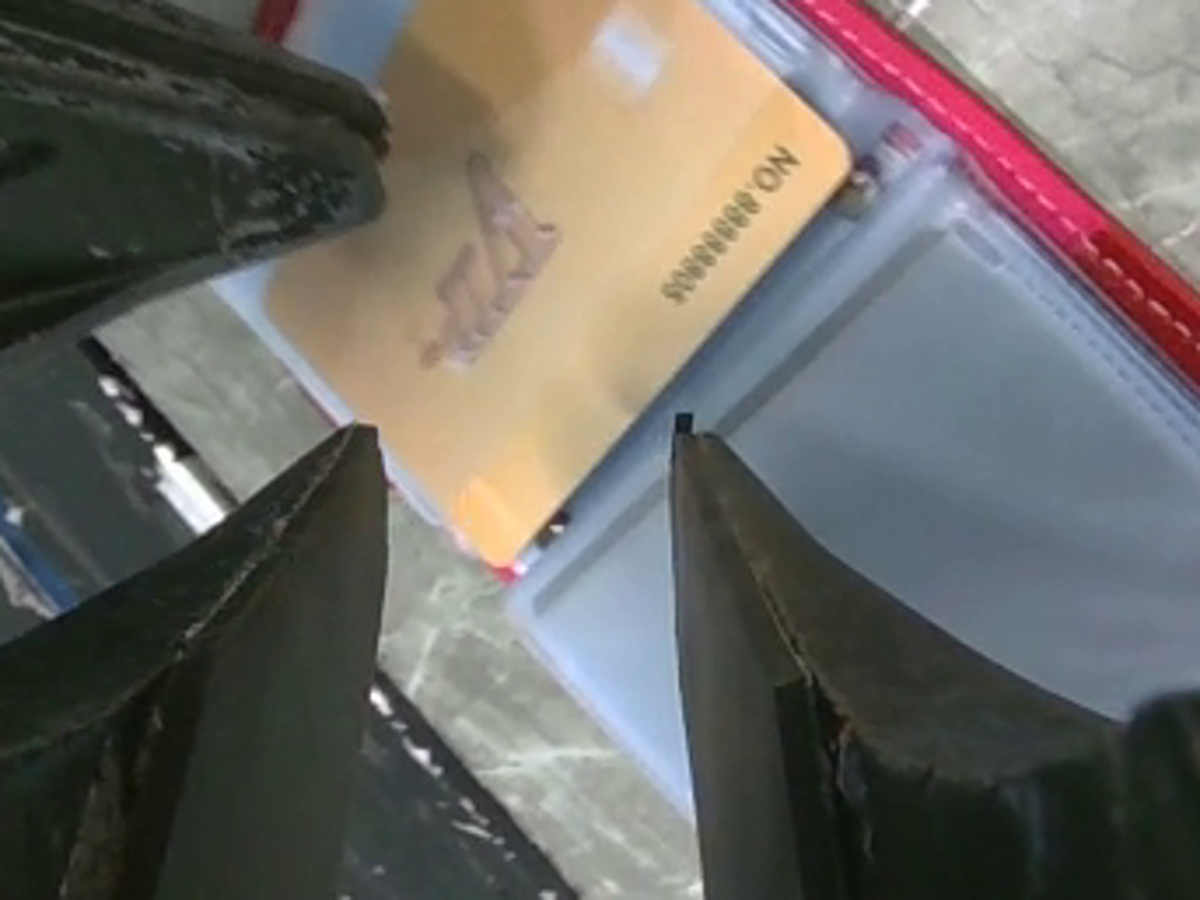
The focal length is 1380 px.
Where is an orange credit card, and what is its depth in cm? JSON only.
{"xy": [606, 169], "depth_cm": 16.1}
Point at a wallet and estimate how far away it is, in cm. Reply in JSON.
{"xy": [974, 386], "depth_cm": 15.3}
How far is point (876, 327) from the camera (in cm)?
15.5
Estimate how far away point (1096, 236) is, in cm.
13.8
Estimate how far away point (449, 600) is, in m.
0.220
